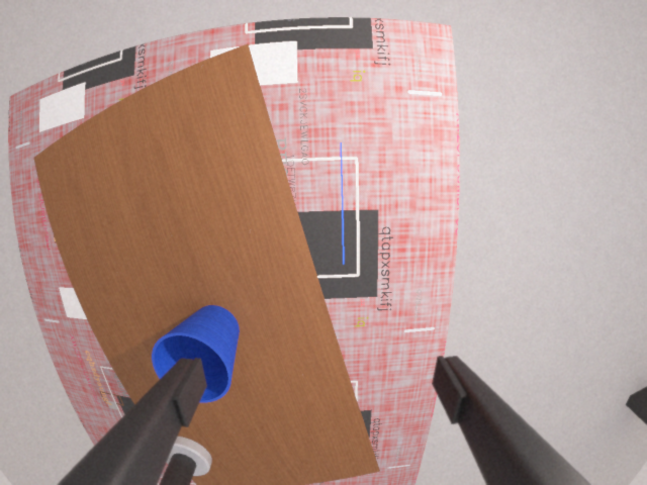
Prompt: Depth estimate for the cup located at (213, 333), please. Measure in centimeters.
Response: I'd estimate 29.5 centimeters.

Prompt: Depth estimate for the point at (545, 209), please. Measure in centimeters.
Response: I'd estimate 118.3 centimeters.

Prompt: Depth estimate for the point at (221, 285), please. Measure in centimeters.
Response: I'd estimate 36.0 centimeters.

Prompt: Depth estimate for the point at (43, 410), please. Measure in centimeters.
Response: I'd estimate 149.0 centimeters.

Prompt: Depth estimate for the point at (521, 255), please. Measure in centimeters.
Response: I'd estimate 123.0 centimeters.

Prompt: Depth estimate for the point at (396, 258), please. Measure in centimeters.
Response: I'd estimate 35.4 centimeters.

